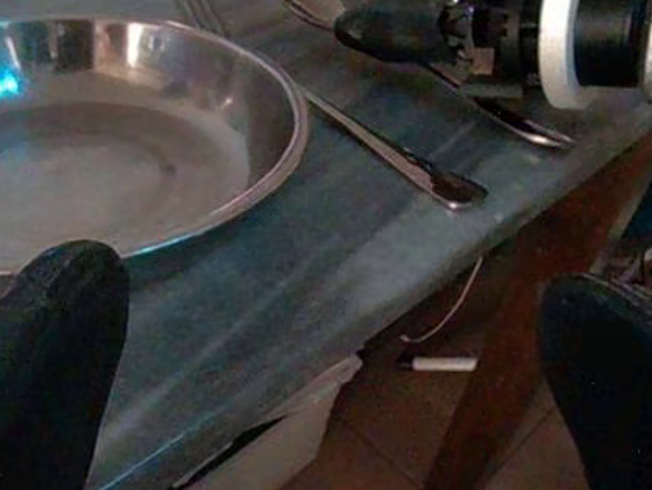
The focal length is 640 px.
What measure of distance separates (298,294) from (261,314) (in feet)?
0.047

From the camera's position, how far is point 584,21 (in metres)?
0.239

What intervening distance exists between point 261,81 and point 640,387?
20.2 cm

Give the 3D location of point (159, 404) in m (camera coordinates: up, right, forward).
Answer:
(-0.040, -0.041, 0.156)

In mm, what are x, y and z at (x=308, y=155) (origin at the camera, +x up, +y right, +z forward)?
(35, -7, 247)

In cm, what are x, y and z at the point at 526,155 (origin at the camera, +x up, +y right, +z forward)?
(3.6, 8.1, 26.1)

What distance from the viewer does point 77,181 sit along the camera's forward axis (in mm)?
220

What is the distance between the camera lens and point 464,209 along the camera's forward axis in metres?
0.235

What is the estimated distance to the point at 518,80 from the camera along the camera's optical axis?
0.271m

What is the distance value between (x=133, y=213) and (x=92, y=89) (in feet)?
0.231

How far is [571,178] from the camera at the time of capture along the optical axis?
25.9 cm

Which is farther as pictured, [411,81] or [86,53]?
[411,81]

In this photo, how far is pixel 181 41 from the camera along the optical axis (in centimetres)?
25.7

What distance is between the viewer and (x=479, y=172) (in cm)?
25.1

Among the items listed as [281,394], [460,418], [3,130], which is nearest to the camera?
[281,394]

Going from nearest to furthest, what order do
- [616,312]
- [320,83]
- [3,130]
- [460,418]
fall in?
[616,312]
[3,130]
[320,83]
[460,418]

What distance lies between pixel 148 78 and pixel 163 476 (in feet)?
0.555

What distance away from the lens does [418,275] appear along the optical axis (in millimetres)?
208

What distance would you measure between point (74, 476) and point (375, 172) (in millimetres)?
184

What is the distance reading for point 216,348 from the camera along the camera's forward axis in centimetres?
17.1

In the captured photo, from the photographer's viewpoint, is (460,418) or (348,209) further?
(460,418)

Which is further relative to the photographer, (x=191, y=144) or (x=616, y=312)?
(x=191, y=144)

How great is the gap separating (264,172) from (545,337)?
0.139 meters
